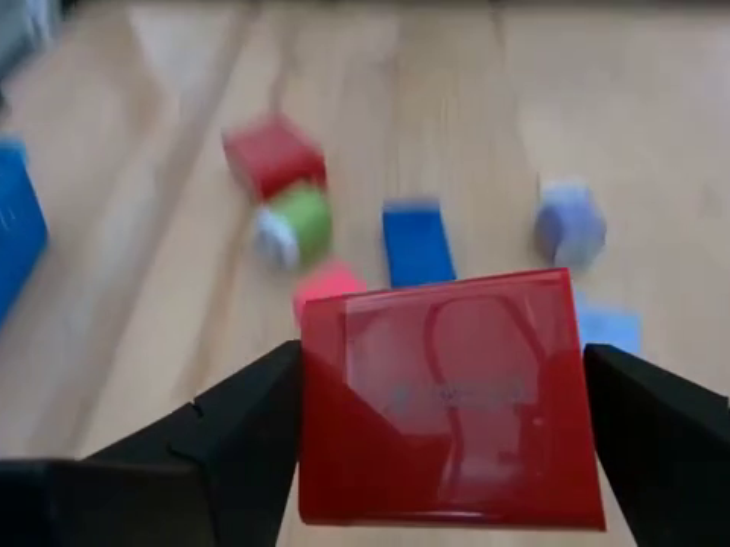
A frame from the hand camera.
Give the depth of pixel [160, 366] relative to the camera. No need to be exact.
Answer:
Maybe 24 centimetres.
Quick one: how much further out is pixel [253, 219] than pixel [342, 473]? No need to be exact.
Answer:
22 centimetres.
For this image, is the camera closer to pixel [598, 195] or not, when compared with pixel [320, 461]?
Answer:
Nope
What's the distance between pixel [253, 219] and pixel [324, 218]? No need to be exact.
Answer:
Best guess: 6 centimetres.
Depth-wise, which is further back, pixel [706, 78] or pixel [324, 218]?
Answer:
The more distant is pixel [706, 78].
If I drew a straight line from pixel [598, 195] to pixel [342, 473], how long would it be? No need to be exact.
Answer:
Looks like 29 centimetres.
what's the real distance pixel [706, 78] to pixel [320, 461]
No need to be exact.
Answer:
My estimate is 49 centimetres.
